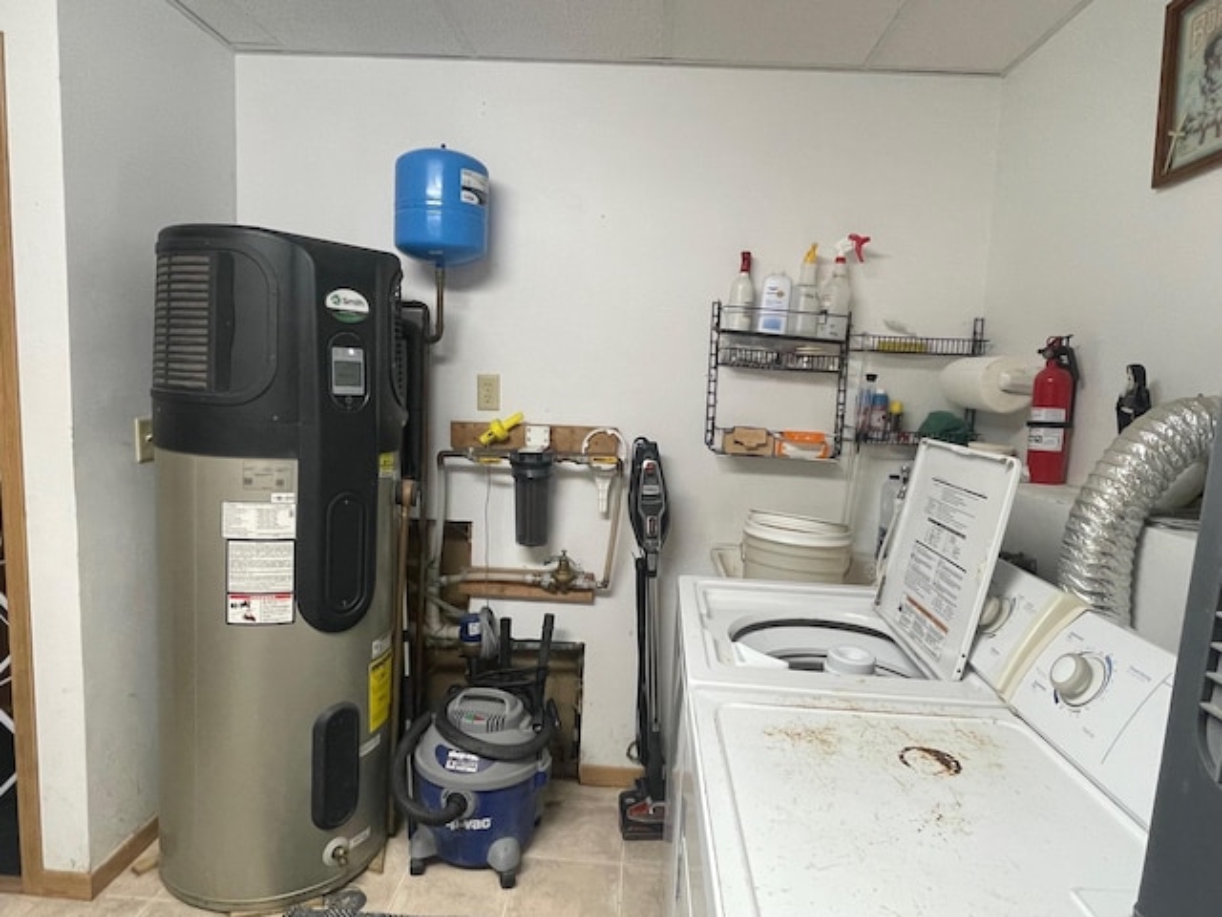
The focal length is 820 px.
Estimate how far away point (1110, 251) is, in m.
1.859
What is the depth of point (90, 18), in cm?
188.2
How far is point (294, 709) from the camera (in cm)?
192.0
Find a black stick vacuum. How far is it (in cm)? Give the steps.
Location: (650, 728)
Edges: (646, 839), (650, 442)
Apparent span = sqrt((650 - 646)^2 + (839 - 442)^2) = 397 px
Real span ≈ 112.9 cm
Depth = focal length * real span / apparent span = 820 * 112.9 / 397 = 233.2 cm
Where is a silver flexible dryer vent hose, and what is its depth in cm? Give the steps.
Location: (1129, 501)
Edges: (1077, 597), (1188, 398)
Apparent span = sqrt((1188 - 1077)^2 + (597 - 398)^2) = 228 px
Real span ≈ 38.4 cm
Depth = focal length * real span / apparent span = 820 * 38.4 / 228 = 138.1 cm
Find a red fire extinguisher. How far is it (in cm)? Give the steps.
Location: (1053, 413)
Edges: (1045, 482), (1060, 337)
Apparent span = sqrt((1060 - 1045)^2 + (482 - 337)^2) = 146 px
Real span ≈ 33.9 cm
Depth = focal length * real span / apparent span = 820 * 33.9 / 146 = 190.4 cm
